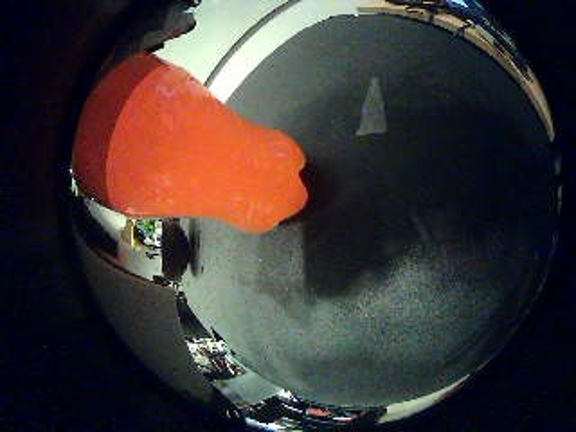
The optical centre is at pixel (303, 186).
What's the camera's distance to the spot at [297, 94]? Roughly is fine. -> 16 cm or so.
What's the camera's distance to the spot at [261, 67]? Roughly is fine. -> 39 cm or so.
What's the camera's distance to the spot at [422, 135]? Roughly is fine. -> 7 cm or so.
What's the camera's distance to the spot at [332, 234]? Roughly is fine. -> 8 cm or so.
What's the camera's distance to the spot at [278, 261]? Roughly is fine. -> 10 cm or so.
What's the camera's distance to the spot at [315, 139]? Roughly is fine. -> 11 cm or so.
